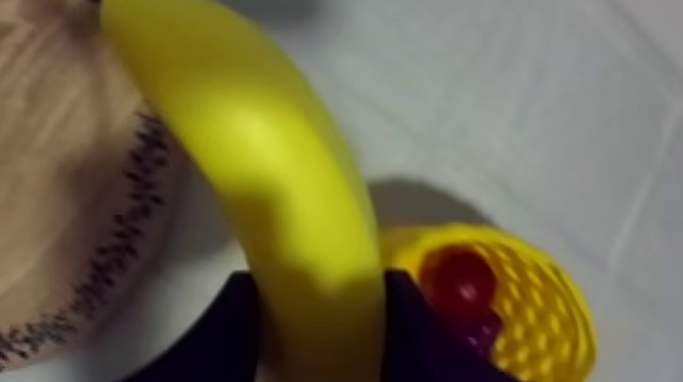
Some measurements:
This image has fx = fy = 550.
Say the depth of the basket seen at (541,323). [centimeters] 35.6 centimeters from the camera.
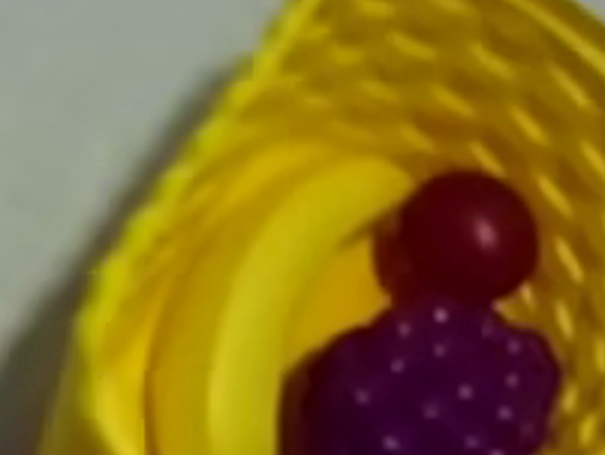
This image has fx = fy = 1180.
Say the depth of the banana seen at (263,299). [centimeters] 35.8 centimeters from the camera.
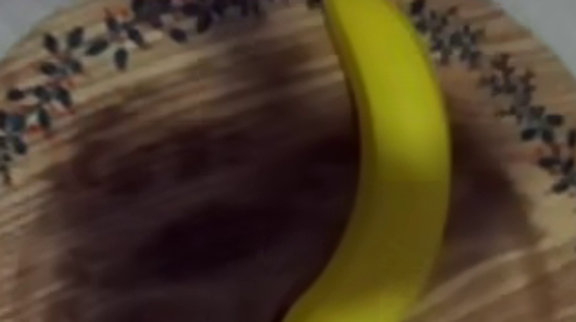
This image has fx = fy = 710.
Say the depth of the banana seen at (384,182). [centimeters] 22.9 centimeters from the camera.
